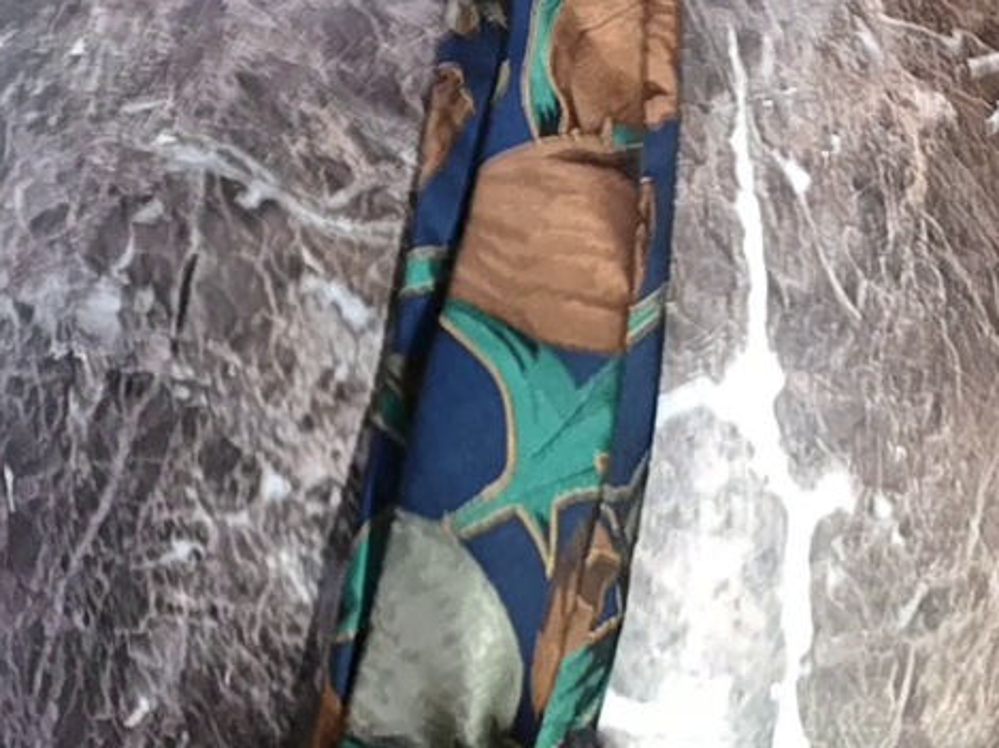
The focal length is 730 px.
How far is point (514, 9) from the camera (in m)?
0.16
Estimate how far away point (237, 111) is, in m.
0.15
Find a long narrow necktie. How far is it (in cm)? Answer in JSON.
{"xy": [478, 627], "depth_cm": 10.2}
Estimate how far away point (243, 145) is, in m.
0.15
